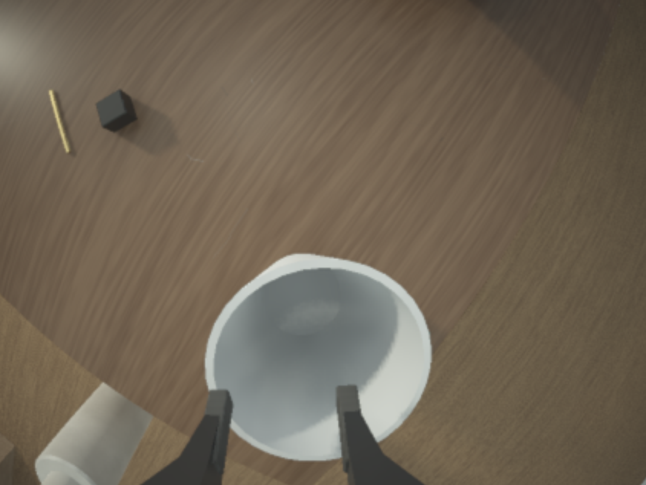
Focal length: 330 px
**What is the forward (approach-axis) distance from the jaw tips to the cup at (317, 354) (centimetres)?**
7.9 centimetres.

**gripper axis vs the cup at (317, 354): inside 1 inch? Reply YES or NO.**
NO.

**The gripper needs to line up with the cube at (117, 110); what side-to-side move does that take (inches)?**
4.4 inches left.

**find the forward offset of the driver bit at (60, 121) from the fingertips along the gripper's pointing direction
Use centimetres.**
15.5 centimetres.

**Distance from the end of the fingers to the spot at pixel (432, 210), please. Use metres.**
0.176 metres.

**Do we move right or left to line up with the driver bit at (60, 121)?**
Left.

